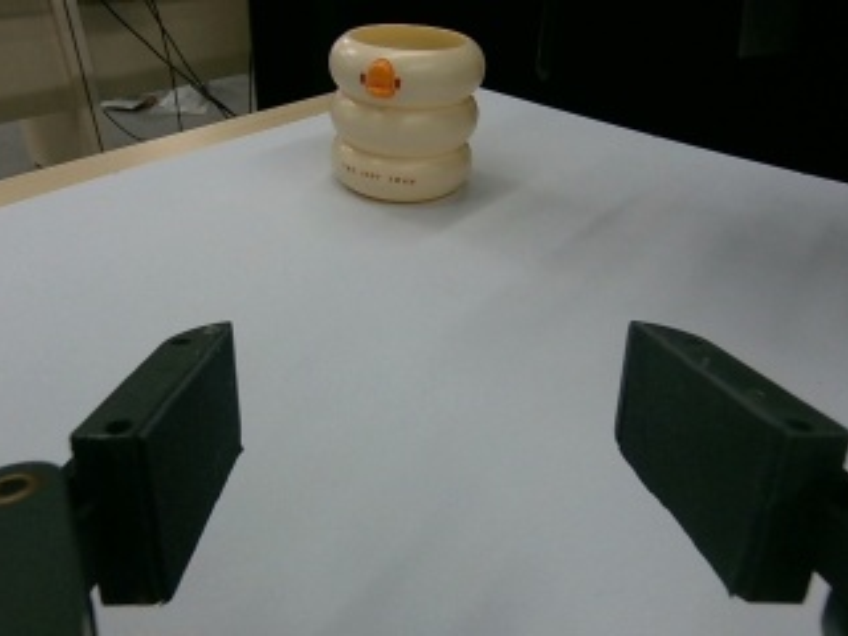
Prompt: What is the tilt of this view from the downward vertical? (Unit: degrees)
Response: approximately 53°

